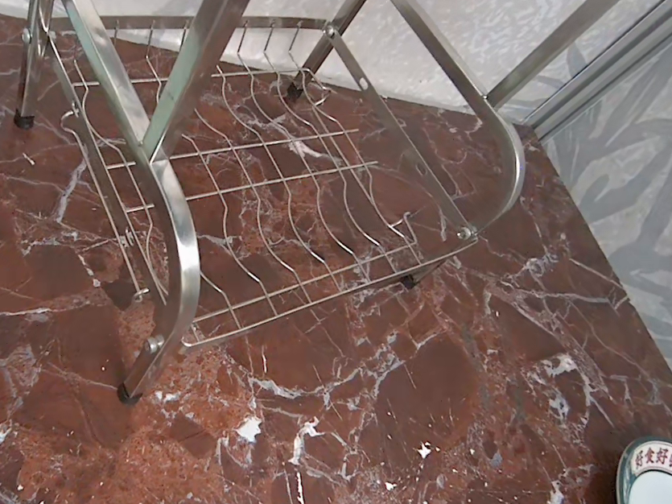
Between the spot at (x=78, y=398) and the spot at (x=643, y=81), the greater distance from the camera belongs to the spot at (x=643, y=81).
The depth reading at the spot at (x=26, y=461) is 0.282 m.
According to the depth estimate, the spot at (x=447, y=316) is 0.578 m from the camera.
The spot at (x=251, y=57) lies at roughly 0.602 m from the camera.
